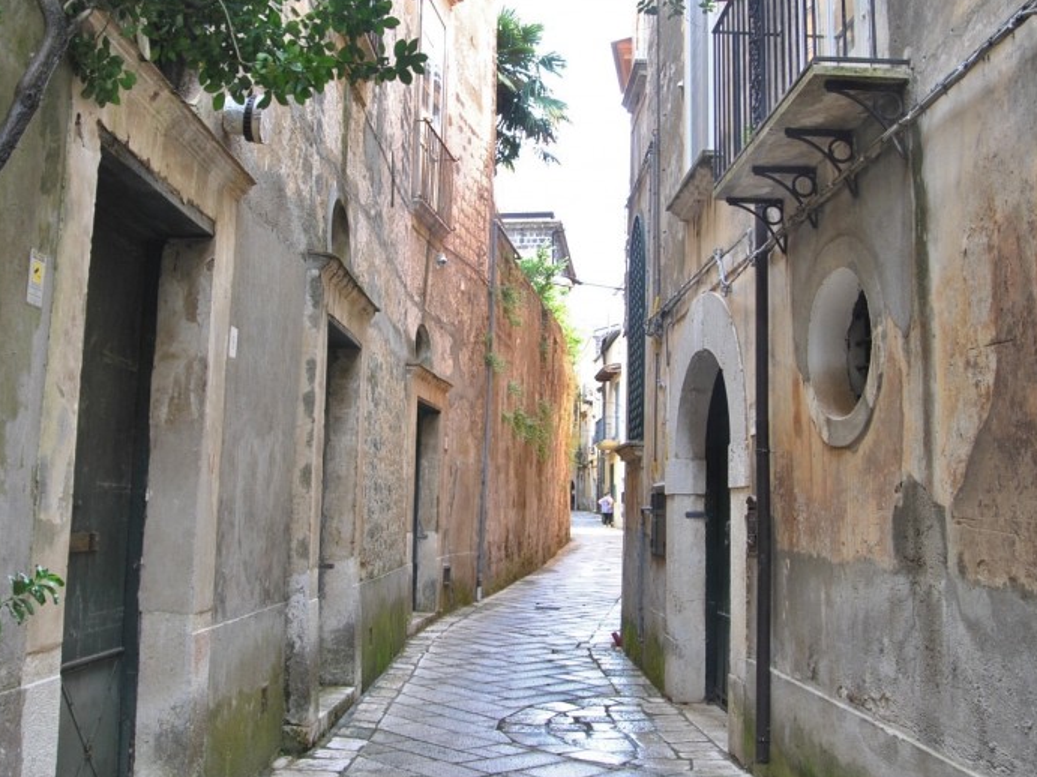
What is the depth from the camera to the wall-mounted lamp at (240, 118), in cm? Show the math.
Edge pixels: (253, 97), (253, 144)
Actual span across the view ≈ 20.2 cm
Span in the image = 144 - 97 = 47 px
Focal length ≈ 1210 px
Distance from the camera = focal length * actual span / span in the image = 1210 * 20.2 / 47 = 520.0 cm
